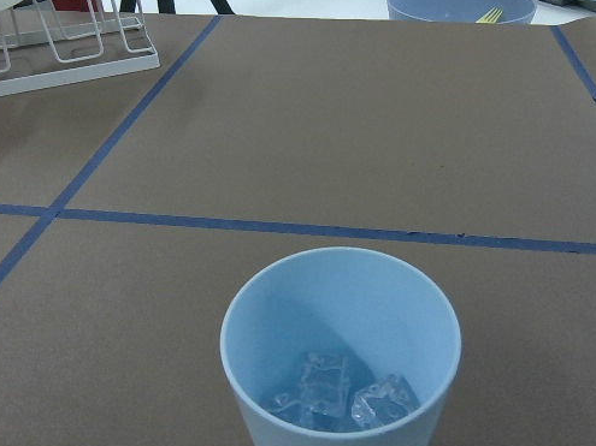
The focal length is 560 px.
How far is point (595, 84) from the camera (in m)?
0.522
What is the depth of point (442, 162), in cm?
41.6
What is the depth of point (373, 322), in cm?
22.5
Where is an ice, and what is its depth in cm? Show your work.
Position in the image: (387, 400)
Edges: (353, 418), (410, 388)
Size in pixels = √((410 − 353)² + (418 − 388)²) = 64 px
True size ≈ 2.5 cm
Distance from the camera = focal length × true size / size in pixels = 560 × 2.5 / 64 = 21.9 cm
